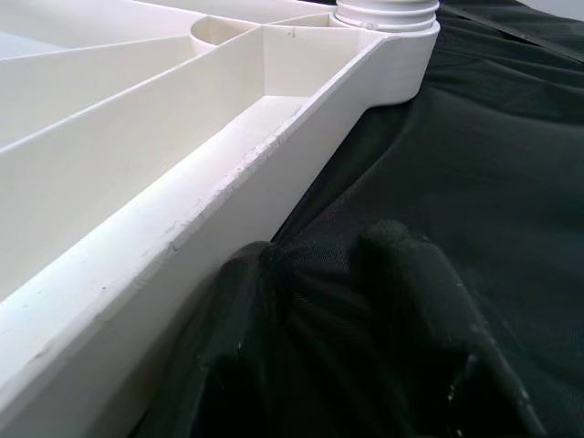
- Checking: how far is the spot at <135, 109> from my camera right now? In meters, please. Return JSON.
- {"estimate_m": 0.116}
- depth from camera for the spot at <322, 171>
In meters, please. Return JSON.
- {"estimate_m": 0.146}
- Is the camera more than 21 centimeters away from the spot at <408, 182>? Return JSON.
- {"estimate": false}
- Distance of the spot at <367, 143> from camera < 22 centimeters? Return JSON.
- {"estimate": true}
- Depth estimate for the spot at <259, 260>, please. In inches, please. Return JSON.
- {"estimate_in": 3.0}
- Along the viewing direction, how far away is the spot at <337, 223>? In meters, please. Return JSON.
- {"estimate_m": 0.120}
